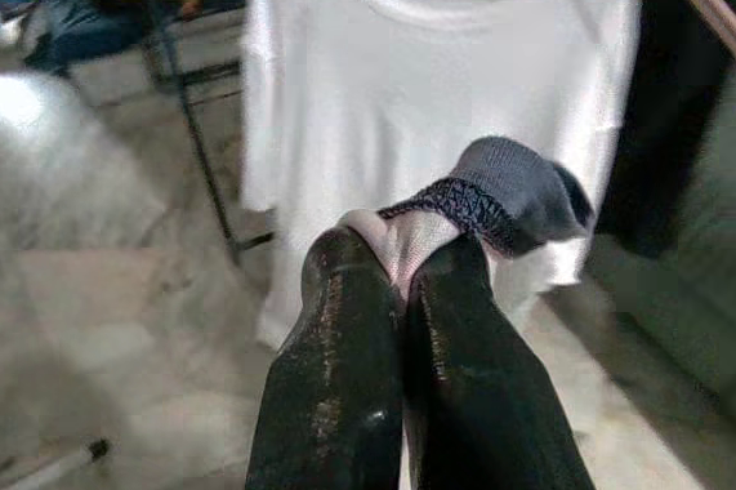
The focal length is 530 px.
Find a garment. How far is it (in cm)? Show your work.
Position in the image: (375, 78)
Edge pixels: (245, 132), (615, 132)
Span in the image = 615 − 245 = 370 px
Physical span ≈ 45.1 cm
Distance = focal length × physical span / span in the image = 530 × 45.1 / 370 = 64.6 cm
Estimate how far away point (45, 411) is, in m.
0.891
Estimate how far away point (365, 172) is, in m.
0.676
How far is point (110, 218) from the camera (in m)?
1.204
